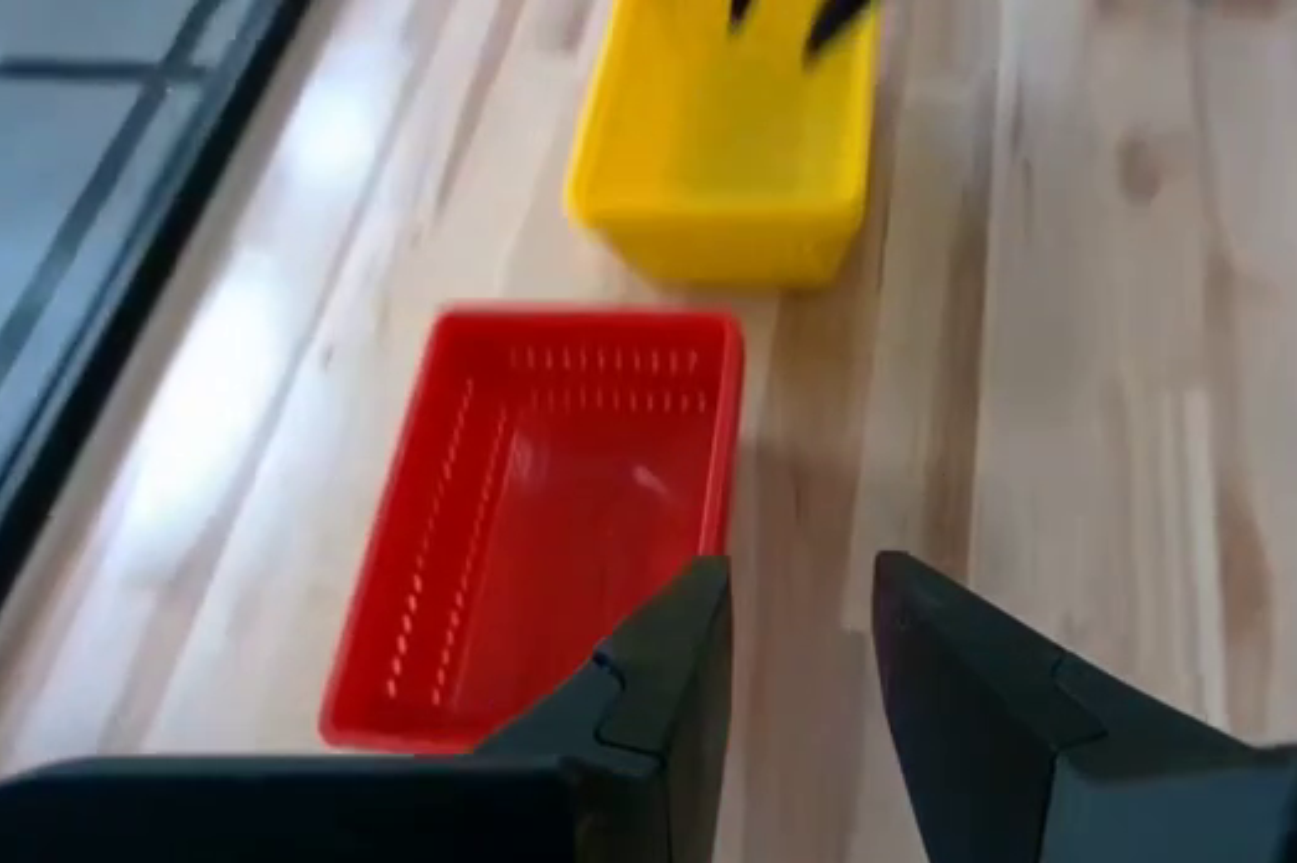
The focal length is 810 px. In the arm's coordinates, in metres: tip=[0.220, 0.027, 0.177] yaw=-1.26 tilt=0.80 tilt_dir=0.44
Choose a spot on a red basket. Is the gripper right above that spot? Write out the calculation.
Red basket: pixel (559, 499)
Spot straight below the gripper: (842, 741)
Gap right in the picture: about -0.109 m
Gap up in the picture: about 0.093 m
Picture right, in the arm's axes = (cos(yaw), sin(yaw)) = (cos(-1.26), sin(-1.26)) = (0.306, -0.952)
Picture up, in the arm's axes = (-sin(yaw), cos(yaw)) = (0.952, 0.306)
Move = gap right * picture right + gap up * picture up = -0.109 * (0.306, -0.952) + 0.093 * (0.952, 0.306) = (0.055, 0.132) m
New position = tip + move = (0.220, 0.027) + (0.055, 0.132) = (0.275, 0.159) m
Distance to move = sqrt(0.055^2 + 0.132^2) = 0.143 m
Lined up (within 0.02 m)? 0.143 >= 0.02, so no
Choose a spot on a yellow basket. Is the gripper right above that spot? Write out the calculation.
Yellow basket: pixel (717, 177)
Spot straight below the gripper: (842, 741)
Gap right in the picture: about -0.045 m
Gap up in the picture: about 0.258 m
Picture right, in the arm's axes = (cos(yaw), sin(yaw)) = (cos(-1.26), sin(-1.26)) = (0.306, -0.952)
Picture up, in the arm's axes = (-sin(yaw), cos(yaw)) = (0.952, 0.306)
Move = gap right * picture right + gap up * picture up = -0.045 * (0.306, -0.952) + 0.258 * (0.952, 0.306) = (0.232, 0.122) m
New position = tip + move = (0.220, 0.027) + (0.232, 0.122) = (0.452, 0.149) m
Distance to move = sqrt(0.232^2 + 0.122^2) = 0.262 m
Lined up (within 0.02 m)? 0.262 >= 0.02, so no
